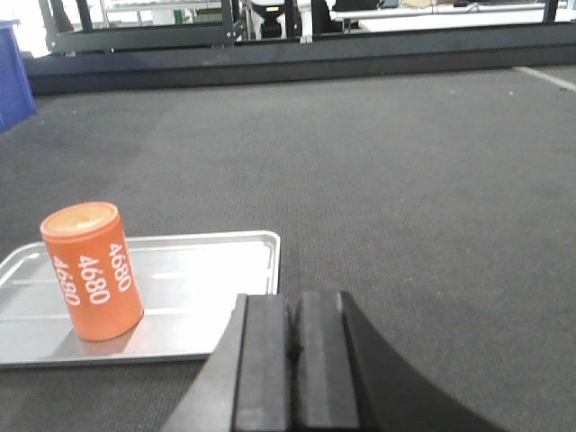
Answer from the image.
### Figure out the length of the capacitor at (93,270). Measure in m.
Roughly 0.093 metres.

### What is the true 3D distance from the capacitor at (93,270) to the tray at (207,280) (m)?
About 0.096 metres apart.

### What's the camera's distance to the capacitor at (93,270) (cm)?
About 27.7 centimetres.

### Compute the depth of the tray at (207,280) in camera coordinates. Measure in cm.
35.1 centimetres from the camera.

